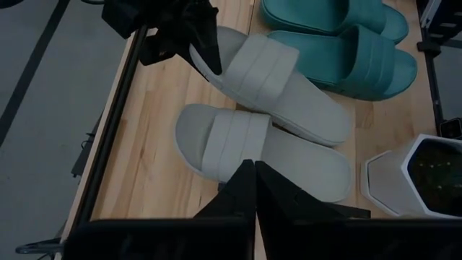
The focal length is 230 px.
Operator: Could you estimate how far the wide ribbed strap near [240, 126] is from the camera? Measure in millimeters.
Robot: Roughly 303 mm
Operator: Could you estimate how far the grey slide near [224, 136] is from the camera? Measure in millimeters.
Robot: Roughly 301 mm
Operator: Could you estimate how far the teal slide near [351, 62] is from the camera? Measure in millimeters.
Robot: Roughly 363 mm
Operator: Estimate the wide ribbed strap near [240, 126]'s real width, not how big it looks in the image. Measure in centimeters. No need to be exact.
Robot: Roughly 7 cm
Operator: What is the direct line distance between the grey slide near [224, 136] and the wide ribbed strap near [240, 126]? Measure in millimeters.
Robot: Roughly 24 mm
